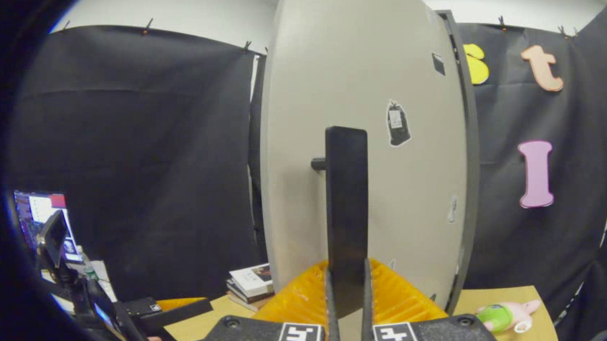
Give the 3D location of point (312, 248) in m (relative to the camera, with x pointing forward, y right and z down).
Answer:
(0.146, 0.005, 0.059)

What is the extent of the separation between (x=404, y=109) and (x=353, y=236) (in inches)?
6.33

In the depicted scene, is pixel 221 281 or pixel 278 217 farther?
pixel 221 281

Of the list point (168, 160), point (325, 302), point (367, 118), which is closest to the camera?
point (325, 302)

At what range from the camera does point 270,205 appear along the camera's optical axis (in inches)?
5.24

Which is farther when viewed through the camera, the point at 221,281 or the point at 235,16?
the point at 235,16

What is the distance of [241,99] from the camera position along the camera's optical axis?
1.24 m

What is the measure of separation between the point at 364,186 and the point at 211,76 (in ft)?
4.36

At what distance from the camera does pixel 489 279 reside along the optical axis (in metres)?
0.65

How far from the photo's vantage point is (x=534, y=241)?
1.733 ft

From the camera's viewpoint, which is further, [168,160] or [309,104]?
[168,160]

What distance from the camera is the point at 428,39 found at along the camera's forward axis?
0.26 metres

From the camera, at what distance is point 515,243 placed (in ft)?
1.93

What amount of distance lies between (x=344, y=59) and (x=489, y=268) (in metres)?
1.06

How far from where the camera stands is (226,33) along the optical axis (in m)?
1.23

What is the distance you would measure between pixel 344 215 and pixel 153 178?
121.2 cm

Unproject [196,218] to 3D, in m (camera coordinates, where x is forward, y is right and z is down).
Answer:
(1.093, -0.575, 0.279)

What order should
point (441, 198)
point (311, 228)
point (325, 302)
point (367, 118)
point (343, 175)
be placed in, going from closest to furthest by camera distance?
point (325, 302) < point (343, 175) < point (311, 228) < point (367, 118) < point (441, 198)

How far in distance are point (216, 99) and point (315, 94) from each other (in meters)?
1.22

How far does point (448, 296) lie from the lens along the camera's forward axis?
323mm

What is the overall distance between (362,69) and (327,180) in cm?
12.5

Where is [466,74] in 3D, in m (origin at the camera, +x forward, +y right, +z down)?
(0.308, 0.289, -0.206)

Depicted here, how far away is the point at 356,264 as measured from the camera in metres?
0.13
